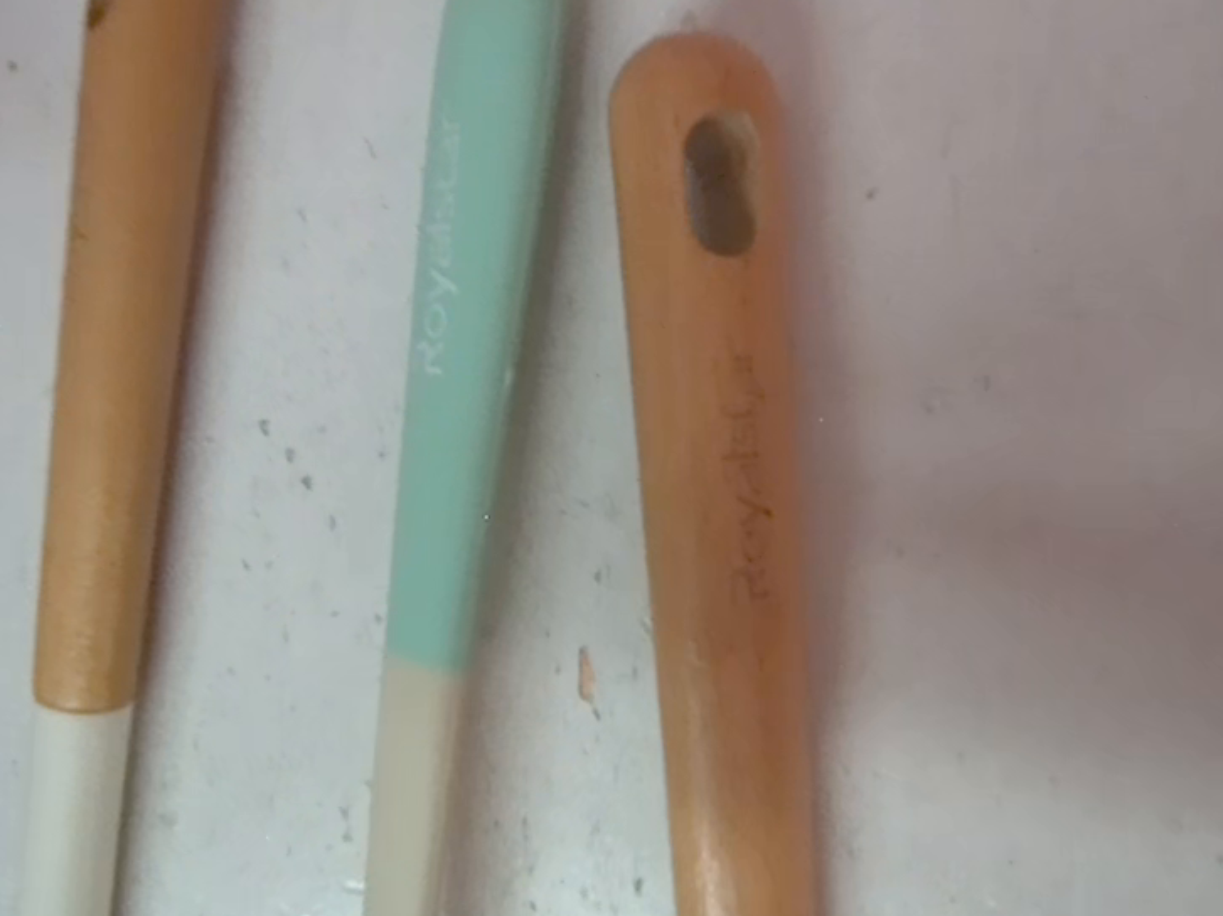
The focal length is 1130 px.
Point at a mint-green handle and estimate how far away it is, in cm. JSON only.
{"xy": [502, 12], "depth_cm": 15.6}
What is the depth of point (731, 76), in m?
0.14
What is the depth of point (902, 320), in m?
0.16
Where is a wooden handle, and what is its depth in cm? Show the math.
Position in the image: (694, 103)
Edge pixels: (650, 577), (801, 566)
Size in pixels = sqrt((801 - 650)^2 + (577 - 566)^2) = 151 px
Real size: about 1.9 cm
Distance = focal length * real size / size in pixels = 1130 * 1.9 / 151 = 14.2 cm
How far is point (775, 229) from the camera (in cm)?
14.8
